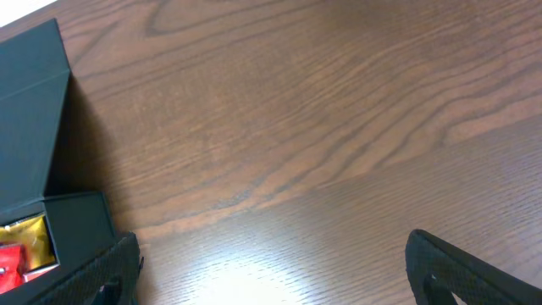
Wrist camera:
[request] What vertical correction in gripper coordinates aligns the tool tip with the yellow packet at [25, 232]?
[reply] 159mm down
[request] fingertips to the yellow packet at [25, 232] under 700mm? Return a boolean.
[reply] True
